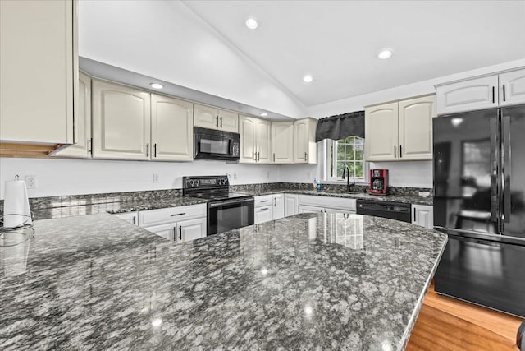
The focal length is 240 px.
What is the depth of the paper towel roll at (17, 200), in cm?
133.9
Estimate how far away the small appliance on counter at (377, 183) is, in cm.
335.0
